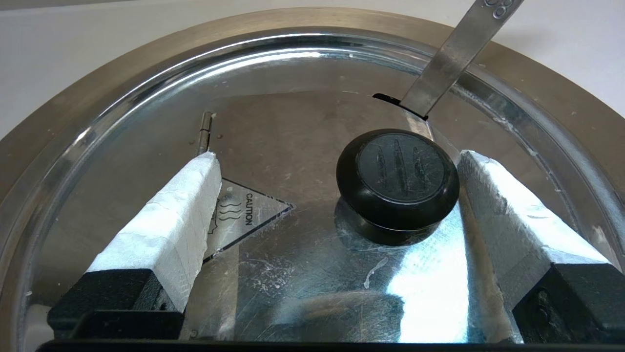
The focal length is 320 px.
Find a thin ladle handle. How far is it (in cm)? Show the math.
Location: (454, 54)
Edges: (446, 40), (472, 61)
Size in pixels = √((472 - 446)² + (61 - 40)²) = 33 px
Real size ≈ 1.5 cm
Depth = focal length × real size / size in pixels = 320 × 1.5 / 33 = 14.5 cm
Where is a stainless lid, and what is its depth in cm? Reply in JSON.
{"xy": [302, 117], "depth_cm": 15.6}
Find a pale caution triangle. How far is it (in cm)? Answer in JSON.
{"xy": [248, 217], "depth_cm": 12.5}
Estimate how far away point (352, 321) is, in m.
0.10
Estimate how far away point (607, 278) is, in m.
0.07
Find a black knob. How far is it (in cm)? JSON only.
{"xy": [398, 183], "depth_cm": 10.8}
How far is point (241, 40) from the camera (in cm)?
18.9
